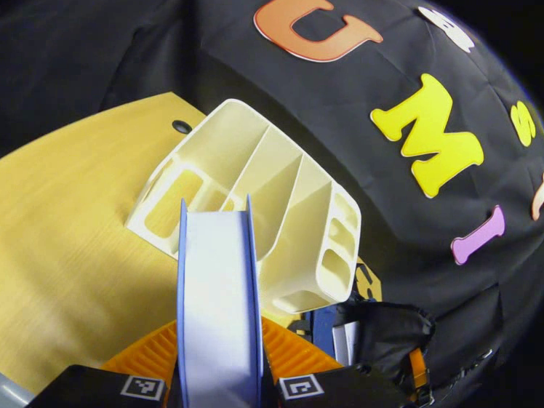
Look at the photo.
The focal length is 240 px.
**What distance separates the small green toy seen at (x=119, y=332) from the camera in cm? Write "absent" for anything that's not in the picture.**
absent

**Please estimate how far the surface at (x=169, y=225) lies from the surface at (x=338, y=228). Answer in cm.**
Around 27.8cm.

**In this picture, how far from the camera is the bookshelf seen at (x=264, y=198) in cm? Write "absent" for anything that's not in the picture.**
The depth is 40.0cm.

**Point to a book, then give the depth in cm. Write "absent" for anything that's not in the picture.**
(x=219, y=337), 8.9cm

